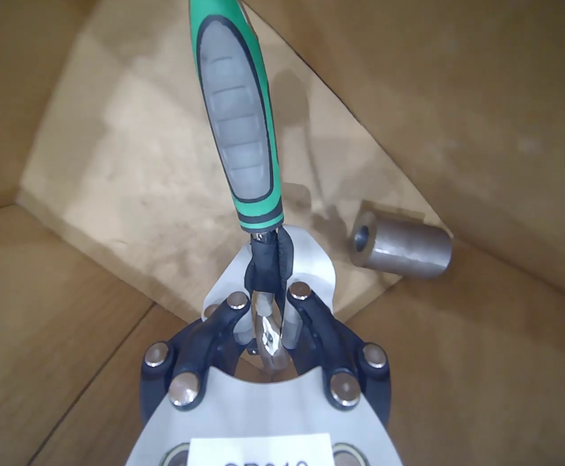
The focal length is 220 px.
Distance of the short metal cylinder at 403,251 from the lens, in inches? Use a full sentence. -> From the lens, the short metal cylinder at 403,251 is about 5.4 inches away.
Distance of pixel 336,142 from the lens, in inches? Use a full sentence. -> From the lens, pixel 336,142 is about 5.7 inches away.
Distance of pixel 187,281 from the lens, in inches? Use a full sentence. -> From the lens, pixel 187,281 is about 7.3 inches away.
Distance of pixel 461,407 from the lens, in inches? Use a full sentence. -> From the lens, pixel 461,407 is about 4.1 inches away.
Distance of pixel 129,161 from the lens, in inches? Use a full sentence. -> From the lens, pixel 129,161 is about 5.8 inches away.
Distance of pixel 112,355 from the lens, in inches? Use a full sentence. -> From the lens, pixel 112,355 is about 5.6 inches away.
